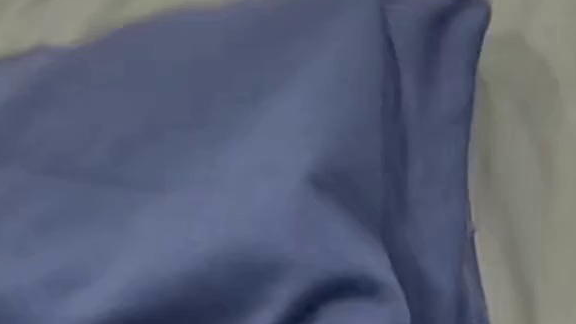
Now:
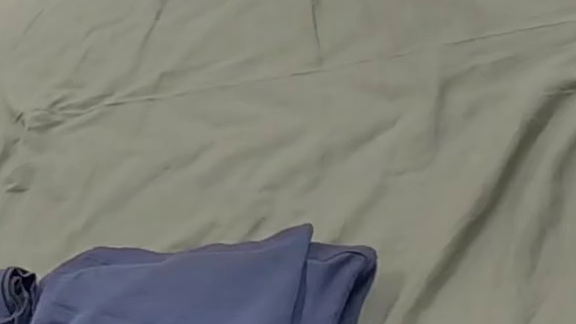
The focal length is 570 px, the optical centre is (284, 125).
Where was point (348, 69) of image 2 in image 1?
out of view
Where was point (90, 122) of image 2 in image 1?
out of view
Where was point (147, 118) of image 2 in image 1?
out of view
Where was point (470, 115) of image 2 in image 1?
out of view
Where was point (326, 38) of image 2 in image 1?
out of view
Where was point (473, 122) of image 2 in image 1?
out of view
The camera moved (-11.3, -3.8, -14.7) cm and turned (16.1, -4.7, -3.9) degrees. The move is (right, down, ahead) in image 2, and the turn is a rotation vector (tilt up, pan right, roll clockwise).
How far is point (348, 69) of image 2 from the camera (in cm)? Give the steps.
Match in image 1: out of view, so can't triangulate
Depth by eye ≈ 51.8 cm
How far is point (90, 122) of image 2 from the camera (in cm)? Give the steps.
Match in image 1: out of view, so can't triangulate
Depth by eye ≈ 53.7 cm
